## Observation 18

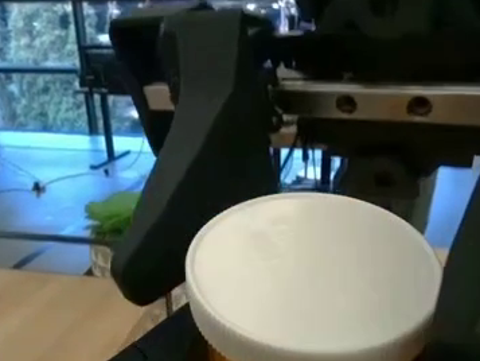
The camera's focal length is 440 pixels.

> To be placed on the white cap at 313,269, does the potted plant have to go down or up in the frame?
down
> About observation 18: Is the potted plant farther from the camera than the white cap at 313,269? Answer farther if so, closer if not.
farther
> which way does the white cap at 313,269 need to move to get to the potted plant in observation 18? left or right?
left
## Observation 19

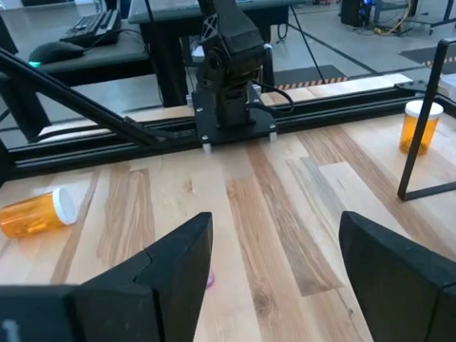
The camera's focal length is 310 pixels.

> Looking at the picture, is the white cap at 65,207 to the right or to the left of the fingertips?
left
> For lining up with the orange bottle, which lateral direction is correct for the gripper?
left
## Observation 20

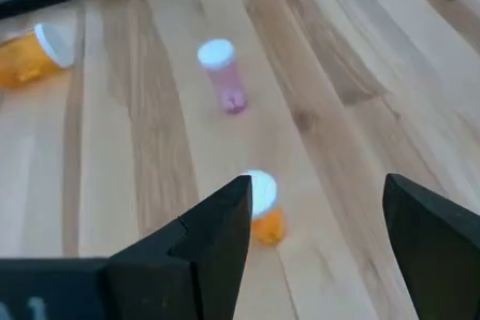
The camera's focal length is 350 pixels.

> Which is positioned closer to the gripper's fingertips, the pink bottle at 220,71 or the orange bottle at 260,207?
orange bottle
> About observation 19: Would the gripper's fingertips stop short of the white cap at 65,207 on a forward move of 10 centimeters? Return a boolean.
true
